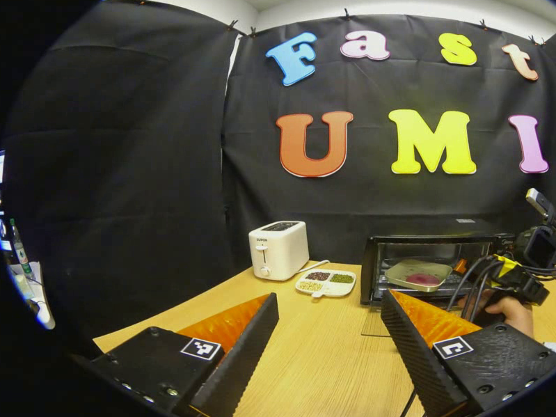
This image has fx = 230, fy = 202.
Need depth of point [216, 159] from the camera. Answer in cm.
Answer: That's 86.4 cm.
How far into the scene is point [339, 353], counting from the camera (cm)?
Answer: It's about 29.2 cm away.
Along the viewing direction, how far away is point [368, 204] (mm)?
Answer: Somewhere near 724 mm.
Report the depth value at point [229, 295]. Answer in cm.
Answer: 53.3 cm.
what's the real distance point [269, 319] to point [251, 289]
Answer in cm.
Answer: Looks like 47.1 cm.
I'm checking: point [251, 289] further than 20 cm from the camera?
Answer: Yes.
